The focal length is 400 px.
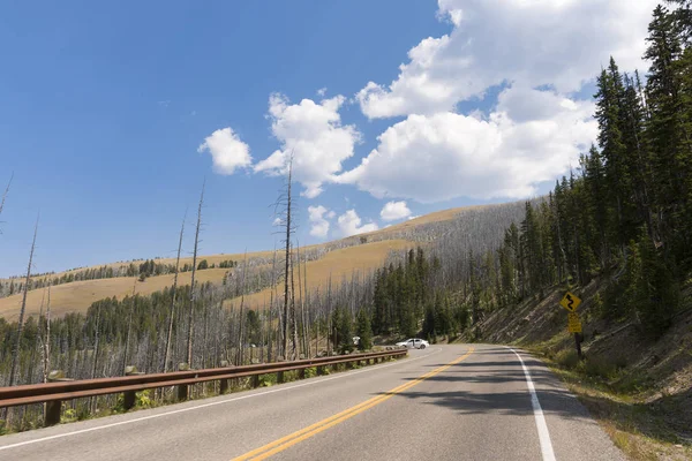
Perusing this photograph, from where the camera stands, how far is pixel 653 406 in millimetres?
10250

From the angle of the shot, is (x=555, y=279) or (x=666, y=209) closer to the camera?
(x=666, y=209)

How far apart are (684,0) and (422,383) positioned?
15.6 metres

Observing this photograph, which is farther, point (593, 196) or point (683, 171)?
point (593, 196)

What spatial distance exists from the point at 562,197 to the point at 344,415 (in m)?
65.5

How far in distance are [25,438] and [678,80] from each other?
35.9 m

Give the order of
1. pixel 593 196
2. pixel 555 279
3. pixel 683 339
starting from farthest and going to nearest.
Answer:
pixel 555 279, pixel 593 196, pixel 683 339

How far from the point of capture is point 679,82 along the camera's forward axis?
85.7 feet

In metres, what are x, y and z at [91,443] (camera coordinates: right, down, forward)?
(-3.93, 3.29, 6.12)

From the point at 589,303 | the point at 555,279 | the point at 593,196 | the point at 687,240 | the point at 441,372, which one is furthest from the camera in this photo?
the point at 555,279

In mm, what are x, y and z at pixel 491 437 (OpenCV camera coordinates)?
(2235, 3171, 6070)

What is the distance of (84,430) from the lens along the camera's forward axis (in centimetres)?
711

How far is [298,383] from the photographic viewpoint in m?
14.6

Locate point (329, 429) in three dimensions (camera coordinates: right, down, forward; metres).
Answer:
(-0.28, 3.33, 6.64)

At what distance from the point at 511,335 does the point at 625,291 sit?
3551 cm

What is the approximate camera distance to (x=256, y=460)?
4922 millimetres

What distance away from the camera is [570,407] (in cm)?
852

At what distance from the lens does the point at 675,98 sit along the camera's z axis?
1063 inches

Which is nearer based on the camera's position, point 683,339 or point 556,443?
point 556,443

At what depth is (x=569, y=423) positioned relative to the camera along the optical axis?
6.99 meters

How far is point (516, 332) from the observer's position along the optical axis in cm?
5709

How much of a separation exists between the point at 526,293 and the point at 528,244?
9.51m

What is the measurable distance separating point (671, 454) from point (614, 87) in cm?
4138
